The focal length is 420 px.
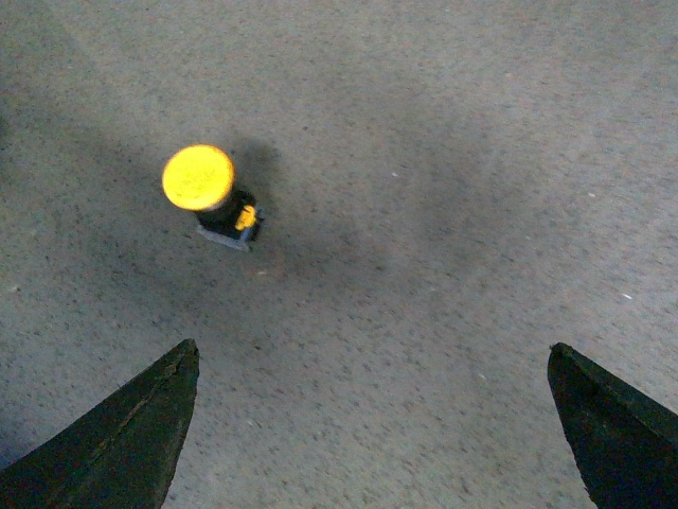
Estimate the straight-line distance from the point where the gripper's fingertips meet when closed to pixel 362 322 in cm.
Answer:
16.1

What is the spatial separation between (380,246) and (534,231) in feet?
0.329

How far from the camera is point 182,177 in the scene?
0.720 feet

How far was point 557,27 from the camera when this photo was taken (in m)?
0.329

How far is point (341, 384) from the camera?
24.9 cm

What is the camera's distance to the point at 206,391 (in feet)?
0.829

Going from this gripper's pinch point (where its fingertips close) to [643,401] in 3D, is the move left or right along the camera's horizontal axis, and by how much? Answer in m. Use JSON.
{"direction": "right", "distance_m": 0.049}

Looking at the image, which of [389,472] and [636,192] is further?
[636,192]

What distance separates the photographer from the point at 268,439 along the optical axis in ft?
0.794

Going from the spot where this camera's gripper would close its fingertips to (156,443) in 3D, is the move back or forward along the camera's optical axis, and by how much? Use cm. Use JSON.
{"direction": "back", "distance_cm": 2.1}

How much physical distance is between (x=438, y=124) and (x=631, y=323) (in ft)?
0.590

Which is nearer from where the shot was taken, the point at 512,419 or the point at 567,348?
the point at 567,348

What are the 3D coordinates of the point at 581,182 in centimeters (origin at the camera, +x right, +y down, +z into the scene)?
(16.4, -5.2, 28.3)

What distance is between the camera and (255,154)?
305mm

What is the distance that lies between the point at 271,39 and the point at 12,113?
213 millimetres

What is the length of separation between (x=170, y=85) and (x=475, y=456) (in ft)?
1.106

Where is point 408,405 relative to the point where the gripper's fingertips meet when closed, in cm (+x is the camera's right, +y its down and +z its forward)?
(3.2, 6.2, 14.3)

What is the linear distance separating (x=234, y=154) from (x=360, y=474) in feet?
0.744

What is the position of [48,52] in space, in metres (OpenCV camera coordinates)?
(-0.242, -0.172, 0.347)

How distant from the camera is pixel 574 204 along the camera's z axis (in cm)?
27.8

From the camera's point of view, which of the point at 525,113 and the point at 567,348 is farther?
the point at 525,113

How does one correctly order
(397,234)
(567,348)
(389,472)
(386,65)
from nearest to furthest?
(567,348) < (389,472) < (397,234) < (386,65)

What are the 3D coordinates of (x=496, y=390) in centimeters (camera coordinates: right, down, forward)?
(9.1, 7.6, 24.3)

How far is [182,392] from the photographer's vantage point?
8.9cm

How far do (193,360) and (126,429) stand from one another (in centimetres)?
2.6

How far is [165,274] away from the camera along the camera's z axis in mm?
279

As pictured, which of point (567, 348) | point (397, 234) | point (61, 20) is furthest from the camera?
point (61, 20)
